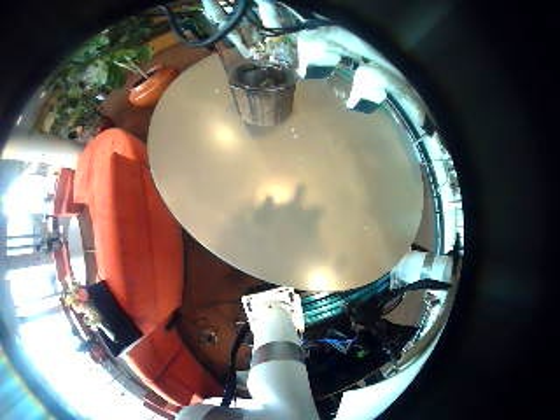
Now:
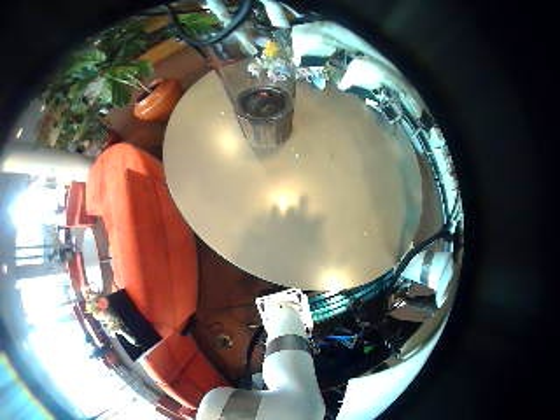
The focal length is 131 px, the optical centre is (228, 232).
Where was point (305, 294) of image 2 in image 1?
[297, 294]
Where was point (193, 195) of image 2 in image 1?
[175, 176]
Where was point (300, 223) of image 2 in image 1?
[295, 213]
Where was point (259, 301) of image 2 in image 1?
[246, 300]
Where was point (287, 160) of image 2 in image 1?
[285, 140]
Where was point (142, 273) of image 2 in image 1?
[123, 265]
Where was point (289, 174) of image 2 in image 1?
[286, 156]
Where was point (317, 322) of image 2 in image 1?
[309, 325]
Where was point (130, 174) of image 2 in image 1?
[117, 159]
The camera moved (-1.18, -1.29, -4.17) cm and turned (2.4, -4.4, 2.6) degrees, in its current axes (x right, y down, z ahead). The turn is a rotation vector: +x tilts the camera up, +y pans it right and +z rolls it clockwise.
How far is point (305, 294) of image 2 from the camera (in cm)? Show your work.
Match in image 1: (297, 294)
Lens distortion: too large to triangulate
Depth ~ 30.2 cm
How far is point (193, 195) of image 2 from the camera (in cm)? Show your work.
Match in image 1: (175, 176)
Lens distortion: too large to triangulate
Depth ~ 31.7 cm
